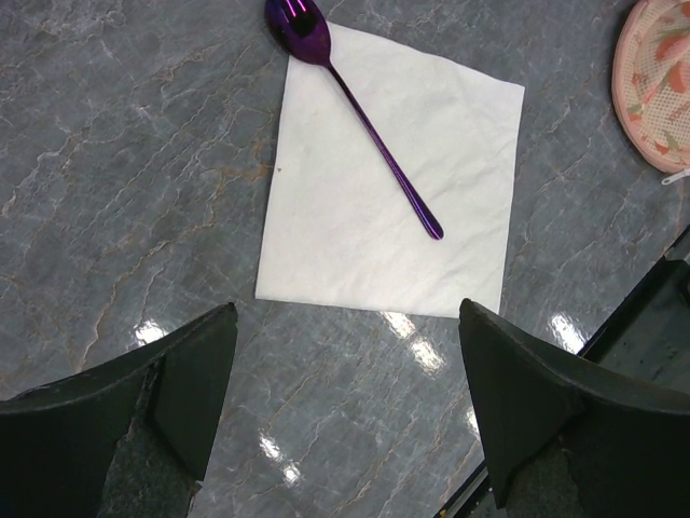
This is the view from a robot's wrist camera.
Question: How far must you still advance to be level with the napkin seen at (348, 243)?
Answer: 5.1 in

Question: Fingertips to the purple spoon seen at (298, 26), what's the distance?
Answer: 8.8 in

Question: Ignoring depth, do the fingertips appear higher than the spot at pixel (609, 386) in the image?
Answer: yes

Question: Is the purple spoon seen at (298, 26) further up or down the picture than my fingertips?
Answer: up

